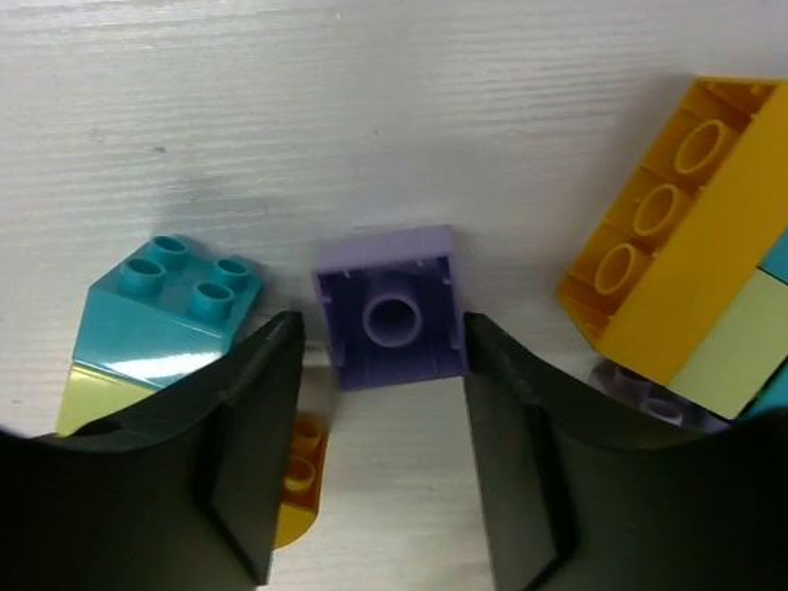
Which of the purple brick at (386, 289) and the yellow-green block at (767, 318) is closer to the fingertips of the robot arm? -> the purple brick
